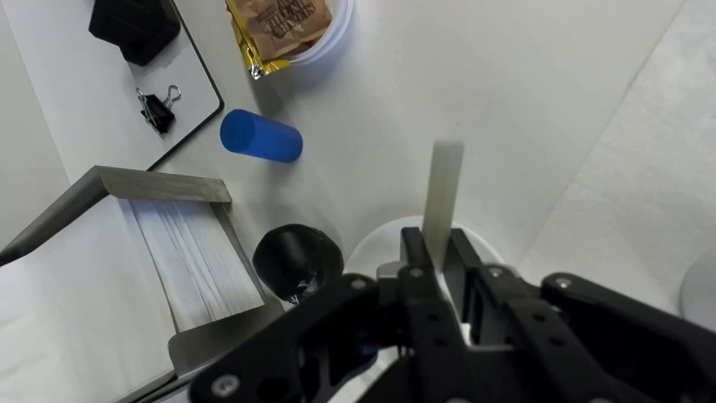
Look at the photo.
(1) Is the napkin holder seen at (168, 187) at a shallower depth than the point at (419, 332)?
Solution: no
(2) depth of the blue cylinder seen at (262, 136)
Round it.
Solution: From the lens, the blue cylinder seen at (262, 136) is about 28 cm away.
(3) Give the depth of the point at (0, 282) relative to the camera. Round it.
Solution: Measured from the camera, the point at (0, 282) is 29 cm away.
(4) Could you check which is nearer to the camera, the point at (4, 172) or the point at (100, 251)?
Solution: Measured from the camera, the closer of the point at (4, 172) and the point at (100, 251) is the point at (100, 251).
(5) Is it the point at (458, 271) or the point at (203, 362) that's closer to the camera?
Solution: Between the point at (458, 271) and the point at (203, 362), the one closer to the camera is the point at (458, 271).
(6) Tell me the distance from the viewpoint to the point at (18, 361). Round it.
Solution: The photo places the point at (18, 361) at a depth of 28 cm.
